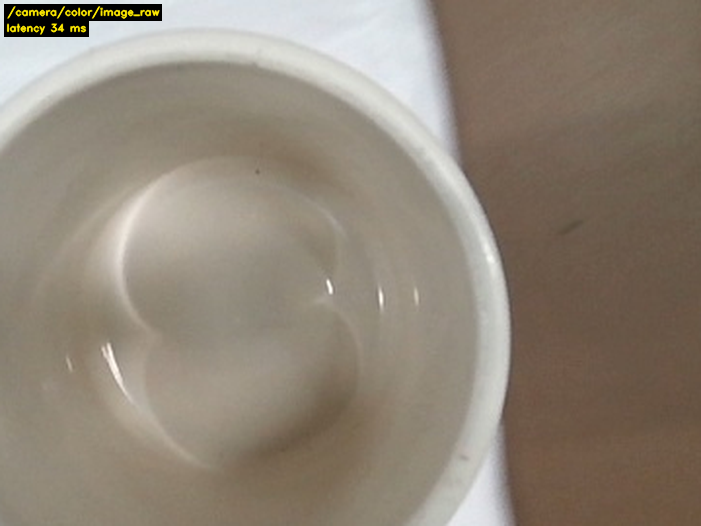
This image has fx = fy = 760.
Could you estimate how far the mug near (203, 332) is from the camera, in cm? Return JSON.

{"value_cm": 17.9}

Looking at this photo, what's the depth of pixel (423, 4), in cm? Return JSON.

{"value_cm": 31.0}

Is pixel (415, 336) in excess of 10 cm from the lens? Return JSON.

{"value": true}

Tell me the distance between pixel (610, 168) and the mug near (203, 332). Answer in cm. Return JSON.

{"value_cm": 20.2}

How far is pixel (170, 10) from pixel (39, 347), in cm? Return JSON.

{"value_cm": 19.1}

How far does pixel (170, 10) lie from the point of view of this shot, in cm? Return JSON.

{"value_cm": 30.0}

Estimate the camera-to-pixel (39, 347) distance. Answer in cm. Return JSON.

{"value_cm": 14.9}

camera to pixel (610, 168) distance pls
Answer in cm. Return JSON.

{"value_cm": 31.5}

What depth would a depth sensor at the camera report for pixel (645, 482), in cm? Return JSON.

{"value_cm": 32.6}

